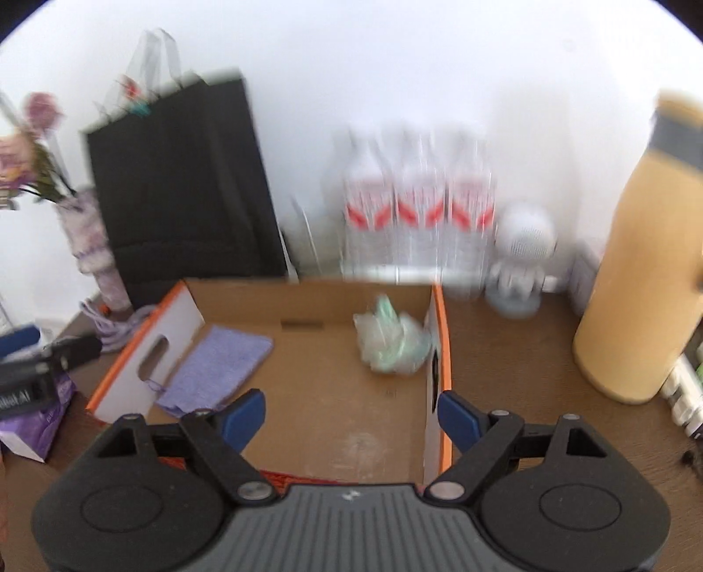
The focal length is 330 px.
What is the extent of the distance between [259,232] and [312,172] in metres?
0.108

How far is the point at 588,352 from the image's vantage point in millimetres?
298

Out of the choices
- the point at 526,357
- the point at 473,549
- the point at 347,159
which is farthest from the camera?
the point at 347,159

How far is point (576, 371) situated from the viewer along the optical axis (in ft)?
1.015

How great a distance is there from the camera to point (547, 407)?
0.282 m

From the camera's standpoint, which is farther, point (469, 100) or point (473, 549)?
point (469, 100)

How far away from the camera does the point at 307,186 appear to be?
0.420 m

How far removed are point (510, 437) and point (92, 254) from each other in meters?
0.599

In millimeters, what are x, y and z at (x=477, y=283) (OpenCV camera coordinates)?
(170, -46, 424)

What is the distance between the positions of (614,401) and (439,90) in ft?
1.333

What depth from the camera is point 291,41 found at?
28.8 centimetres

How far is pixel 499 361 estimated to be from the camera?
1.108 ft

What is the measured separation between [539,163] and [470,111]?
4.39 inches

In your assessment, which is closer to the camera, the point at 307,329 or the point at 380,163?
the point at 380,163

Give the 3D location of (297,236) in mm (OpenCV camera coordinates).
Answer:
(-75, -109, 429)

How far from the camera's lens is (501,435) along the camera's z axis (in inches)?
3.04

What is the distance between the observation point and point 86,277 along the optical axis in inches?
23.33

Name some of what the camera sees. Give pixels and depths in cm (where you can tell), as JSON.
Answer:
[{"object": "purple packet", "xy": [40, 423]}, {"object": "lilac cord", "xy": [110, 324]}, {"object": "tall yellow flask", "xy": [637, 264]}, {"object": "crumpled pale green bag", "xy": [391, 341], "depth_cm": 30.9}, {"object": "black paper bag", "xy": [180, 189], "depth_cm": 32.7}, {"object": "folded lilac cloth", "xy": [220, 368], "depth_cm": 35.3}]
